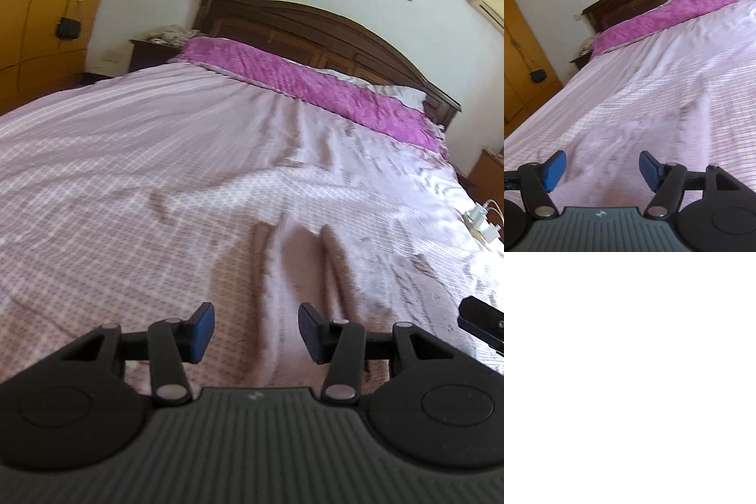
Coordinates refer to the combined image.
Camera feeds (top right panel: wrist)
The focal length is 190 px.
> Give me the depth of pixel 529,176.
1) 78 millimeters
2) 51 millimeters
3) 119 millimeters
1
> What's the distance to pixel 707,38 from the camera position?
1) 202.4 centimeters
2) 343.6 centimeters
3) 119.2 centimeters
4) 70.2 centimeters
4
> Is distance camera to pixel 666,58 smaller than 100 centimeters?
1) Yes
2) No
1
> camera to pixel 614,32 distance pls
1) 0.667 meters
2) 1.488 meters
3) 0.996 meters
2
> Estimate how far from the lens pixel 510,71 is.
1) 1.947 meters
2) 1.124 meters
1
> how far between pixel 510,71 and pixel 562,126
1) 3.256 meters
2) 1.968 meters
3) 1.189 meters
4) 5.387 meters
2
